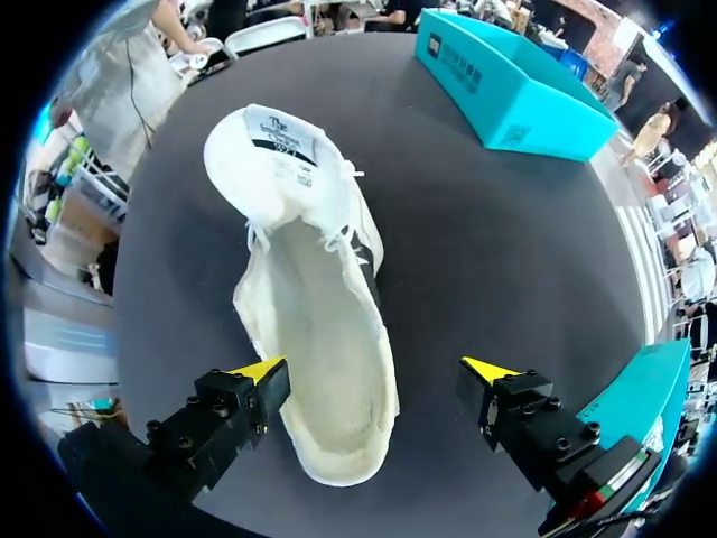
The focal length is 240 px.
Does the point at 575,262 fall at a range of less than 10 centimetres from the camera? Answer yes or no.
No.
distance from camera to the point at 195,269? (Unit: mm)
225 millimetres.
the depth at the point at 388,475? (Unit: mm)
178 millimetres.
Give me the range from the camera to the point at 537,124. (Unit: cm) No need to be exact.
23 centimetres.
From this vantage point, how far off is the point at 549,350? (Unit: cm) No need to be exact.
22 centimetres.
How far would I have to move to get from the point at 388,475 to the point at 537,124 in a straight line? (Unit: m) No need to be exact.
0.48 metres.
